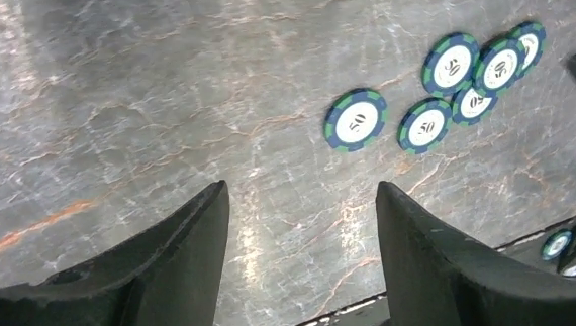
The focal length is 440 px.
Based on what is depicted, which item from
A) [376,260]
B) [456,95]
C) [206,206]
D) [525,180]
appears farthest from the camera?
[525,180]

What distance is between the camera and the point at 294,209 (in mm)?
271

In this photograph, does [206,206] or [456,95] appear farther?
[456,95]

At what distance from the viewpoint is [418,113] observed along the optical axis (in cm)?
26.1

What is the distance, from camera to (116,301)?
0.208ft

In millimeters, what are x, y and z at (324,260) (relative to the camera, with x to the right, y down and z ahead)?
(27, 69, 314)

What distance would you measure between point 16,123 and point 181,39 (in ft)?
0.238

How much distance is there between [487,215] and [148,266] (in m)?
0.356

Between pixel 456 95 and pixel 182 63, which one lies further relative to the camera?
pixel 456 95

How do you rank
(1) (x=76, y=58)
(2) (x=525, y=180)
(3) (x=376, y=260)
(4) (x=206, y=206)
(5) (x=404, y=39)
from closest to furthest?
1. (4) (x=206, y=206)
2. (1) (x=76, y=58)
3. (5) (x=404, y=39)
4. (3) (x=376, y=260)
5. (2) (x=525, y=180)

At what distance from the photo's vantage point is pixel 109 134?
7.64 inches

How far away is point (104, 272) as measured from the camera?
0.253 feet

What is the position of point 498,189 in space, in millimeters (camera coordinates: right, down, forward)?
(176, 22, 357)

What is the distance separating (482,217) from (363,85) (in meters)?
0.207

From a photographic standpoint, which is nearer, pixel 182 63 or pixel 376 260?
pixel 182 63

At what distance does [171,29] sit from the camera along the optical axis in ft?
0.583

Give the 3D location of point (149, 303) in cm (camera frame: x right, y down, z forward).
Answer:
(-2.3, 2.3, 7.6)

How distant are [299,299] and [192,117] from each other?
0.594ft

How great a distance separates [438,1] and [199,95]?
13.3 cm

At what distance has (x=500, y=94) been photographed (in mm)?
278

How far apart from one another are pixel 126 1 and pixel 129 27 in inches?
0.41

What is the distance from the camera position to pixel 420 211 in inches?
4.38

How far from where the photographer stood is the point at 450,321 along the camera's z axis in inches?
2.90
